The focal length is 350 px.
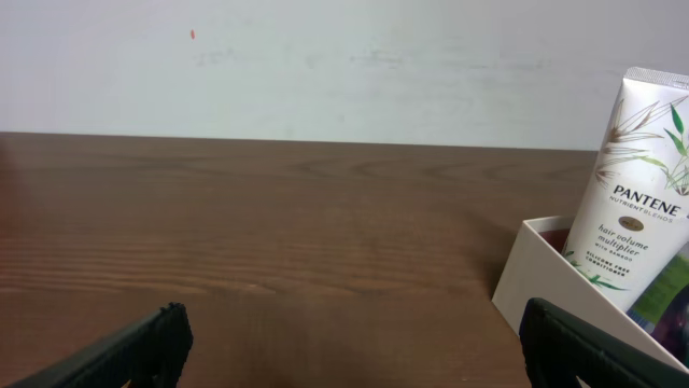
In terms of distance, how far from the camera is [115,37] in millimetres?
523

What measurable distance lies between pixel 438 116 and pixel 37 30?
0.632m

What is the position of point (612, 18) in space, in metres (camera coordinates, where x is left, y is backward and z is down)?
(-0.400, -0.522, -0.266)

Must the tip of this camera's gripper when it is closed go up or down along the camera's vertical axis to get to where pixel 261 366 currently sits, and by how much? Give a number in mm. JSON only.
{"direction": "down", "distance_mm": 94}

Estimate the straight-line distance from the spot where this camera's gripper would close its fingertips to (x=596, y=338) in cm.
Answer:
5.7

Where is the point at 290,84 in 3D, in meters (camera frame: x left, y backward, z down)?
(0.091, -0.562, -0.178)

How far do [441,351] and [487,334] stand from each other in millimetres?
46

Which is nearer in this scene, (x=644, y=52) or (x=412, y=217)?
(x=412, y=217)

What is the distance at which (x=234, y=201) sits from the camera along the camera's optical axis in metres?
0.445

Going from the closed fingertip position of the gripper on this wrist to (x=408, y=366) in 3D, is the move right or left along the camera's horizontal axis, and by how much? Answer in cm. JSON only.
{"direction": "right", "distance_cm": 4.8}

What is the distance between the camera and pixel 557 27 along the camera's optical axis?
52.6 cm

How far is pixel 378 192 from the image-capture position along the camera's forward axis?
0.480 meters

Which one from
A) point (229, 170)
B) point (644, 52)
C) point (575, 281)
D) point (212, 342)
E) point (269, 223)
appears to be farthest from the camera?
point (644, 52)

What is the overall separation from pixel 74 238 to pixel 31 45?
36.7 cm

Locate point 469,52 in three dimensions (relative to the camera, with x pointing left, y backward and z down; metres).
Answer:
(-0.192, -0.542, -0.222)

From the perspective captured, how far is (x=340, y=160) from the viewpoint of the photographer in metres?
0.555

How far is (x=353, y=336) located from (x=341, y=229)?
0.143 m

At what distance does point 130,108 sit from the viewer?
1.891 feet

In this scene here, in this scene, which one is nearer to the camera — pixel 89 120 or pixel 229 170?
pixel 229 170

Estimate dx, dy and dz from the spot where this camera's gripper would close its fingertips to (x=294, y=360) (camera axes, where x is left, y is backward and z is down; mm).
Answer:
(39, -169, 91)

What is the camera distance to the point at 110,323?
0.282 meters

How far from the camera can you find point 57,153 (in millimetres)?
531

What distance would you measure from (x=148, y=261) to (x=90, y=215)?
124 mm

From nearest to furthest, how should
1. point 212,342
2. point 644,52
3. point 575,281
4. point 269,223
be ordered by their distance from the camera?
point 575,281 → point 212,342 → point 269,223 → point 644,52

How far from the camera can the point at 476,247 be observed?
0.390m

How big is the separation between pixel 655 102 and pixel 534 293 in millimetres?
149
